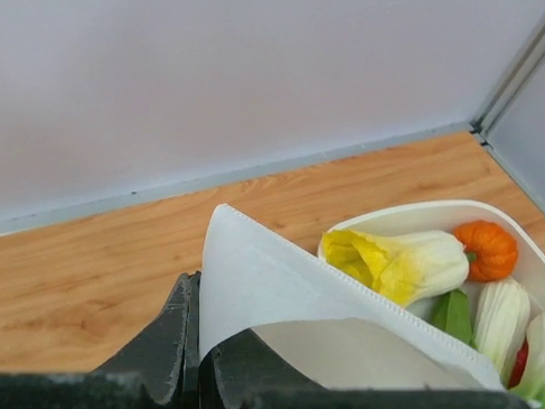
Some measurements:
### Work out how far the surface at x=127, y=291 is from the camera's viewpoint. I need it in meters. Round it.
0.57m

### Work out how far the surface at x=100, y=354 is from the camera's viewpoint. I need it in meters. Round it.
0.52m

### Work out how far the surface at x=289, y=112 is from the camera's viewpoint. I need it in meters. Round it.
0.69m

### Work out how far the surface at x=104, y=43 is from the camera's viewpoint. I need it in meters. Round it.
0.49m

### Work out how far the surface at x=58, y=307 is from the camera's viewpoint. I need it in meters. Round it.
0.54m

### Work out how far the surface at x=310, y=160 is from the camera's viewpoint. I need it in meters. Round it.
0.77m

